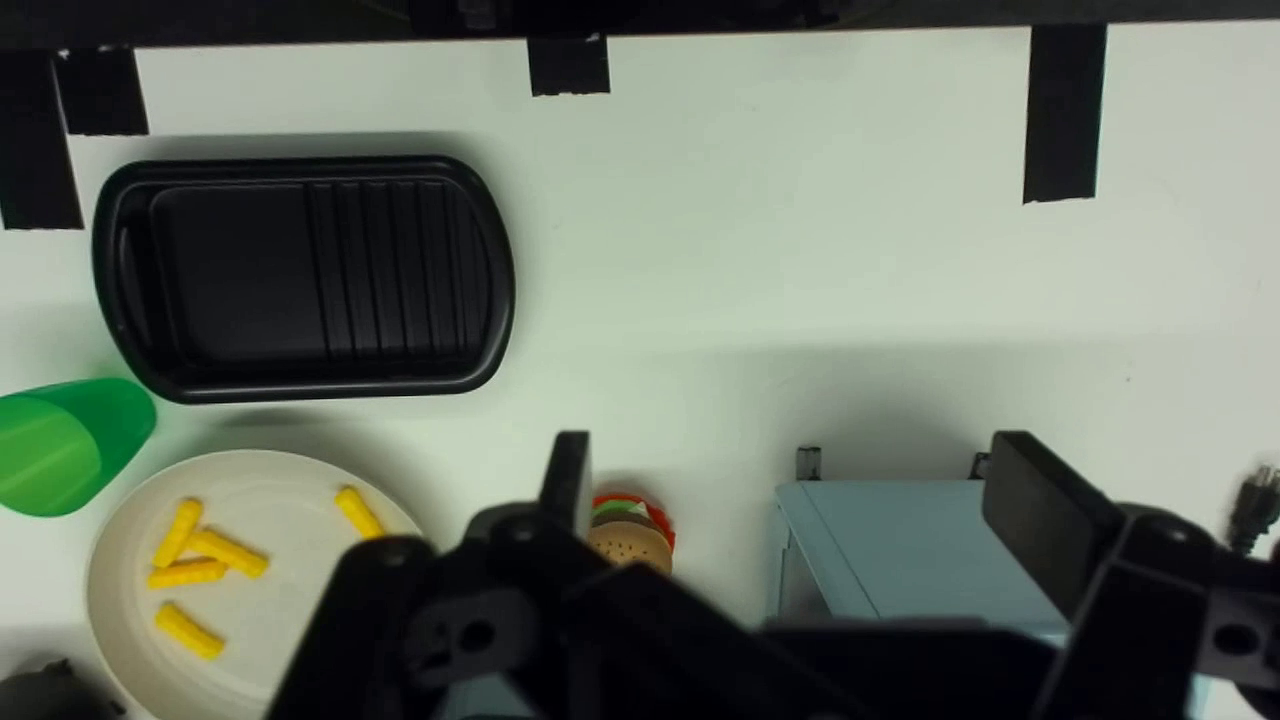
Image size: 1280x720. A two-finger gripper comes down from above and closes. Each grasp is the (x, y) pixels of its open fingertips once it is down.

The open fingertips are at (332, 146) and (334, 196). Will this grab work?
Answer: Yes

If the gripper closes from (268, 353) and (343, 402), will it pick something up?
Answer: No

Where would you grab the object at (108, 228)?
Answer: [[330, 346], [338, 404]]

